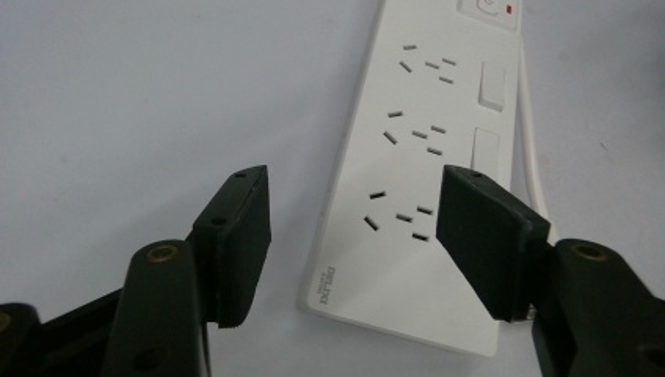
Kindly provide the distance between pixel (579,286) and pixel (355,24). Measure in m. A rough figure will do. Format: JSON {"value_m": 0.20}
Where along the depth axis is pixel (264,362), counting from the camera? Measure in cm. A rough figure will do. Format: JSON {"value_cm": 15}
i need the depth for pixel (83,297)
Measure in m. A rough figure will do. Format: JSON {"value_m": 0.15}
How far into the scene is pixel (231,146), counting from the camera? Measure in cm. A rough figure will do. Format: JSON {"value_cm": 18}
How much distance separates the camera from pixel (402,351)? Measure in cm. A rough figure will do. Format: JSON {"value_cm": 16}
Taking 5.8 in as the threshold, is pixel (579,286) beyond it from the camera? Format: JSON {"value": false}
